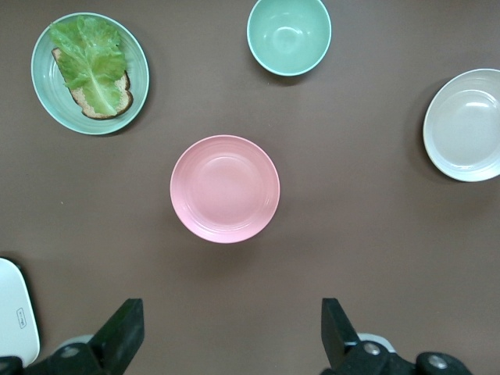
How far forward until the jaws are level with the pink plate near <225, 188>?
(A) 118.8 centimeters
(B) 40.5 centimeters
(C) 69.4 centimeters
(B)
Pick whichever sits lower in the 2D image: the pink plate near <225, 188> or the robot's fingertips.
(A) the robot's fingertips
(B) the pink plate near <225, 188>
(A)
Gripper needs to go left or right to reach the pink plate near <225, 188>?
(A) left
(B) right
(A)
